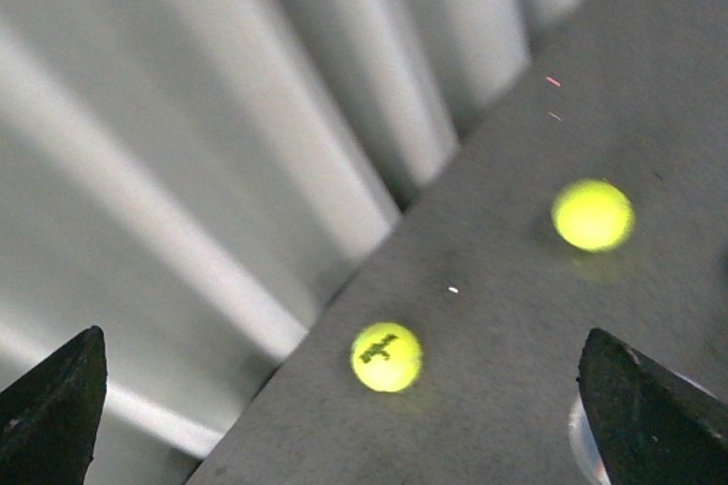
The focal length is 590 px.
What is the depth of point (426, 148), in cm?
68.3
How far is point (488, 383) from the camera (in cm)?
56.9
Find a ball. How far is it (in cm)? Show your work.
Pixel: (386, 349)
Opposite edges: (351, 357), (421, 357)
Span in the image = 421 − 351 = 70 px
True span ≈ 7.0 cm
Depth = focal length × true span / span in the image = 590 × 7.0 / 70 = 59.0 cm
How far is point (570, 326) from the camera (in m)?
0.561
